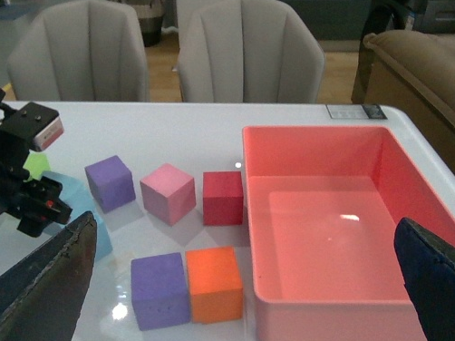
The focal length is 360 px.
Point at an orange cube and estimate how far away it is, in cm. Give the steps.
Pixel: (217, 289)
Edges: (212, 249), (219, 321)
Apparent size = √((219 − 212)² + (321 − 249)²) = 72 px
Real size ≈ 8.4 cm
Distance from the camera = focal length × real size ÷ apparent size = 360 × 8.4 ÷ 72 = 42.0 cm
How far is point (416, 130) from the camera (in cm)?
80.8
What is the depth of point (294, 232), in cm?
54.7
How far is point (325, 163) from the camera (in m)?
0.643
